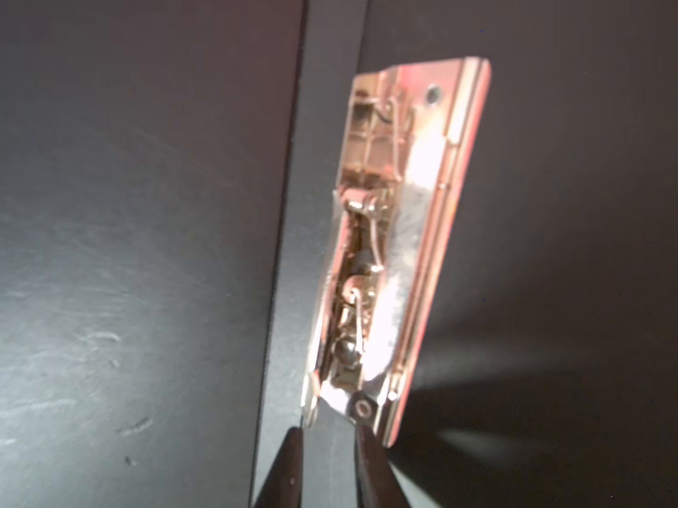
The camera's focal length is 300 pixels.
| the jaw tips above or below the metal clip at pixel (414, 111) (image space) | below |
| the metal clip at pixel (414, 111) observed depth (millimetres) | 79 |
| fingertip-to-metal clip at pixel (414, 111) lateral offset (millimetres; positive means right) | 24 |
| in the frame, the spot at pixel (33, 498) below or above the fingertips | below |
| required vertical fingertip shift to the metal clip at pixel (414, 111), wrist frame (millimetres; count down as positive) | -86 |
